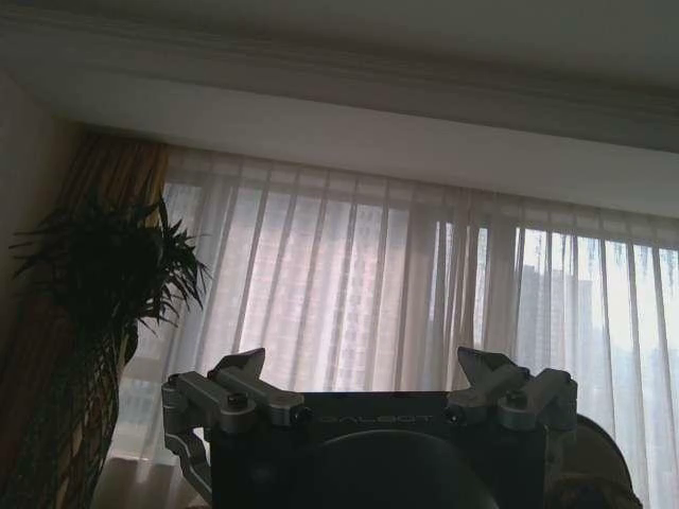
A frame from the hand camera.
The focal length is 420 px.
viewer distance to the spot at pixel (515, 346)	8.2ft
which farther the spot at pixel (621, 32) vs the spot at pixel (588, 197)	the spot at pixel (588, 197)
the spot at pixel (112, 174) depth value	8.1ft
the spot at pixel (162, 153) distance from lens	8.4ft
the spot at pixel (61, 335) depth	7.2ft
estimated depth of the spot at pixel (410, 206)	8.7ft
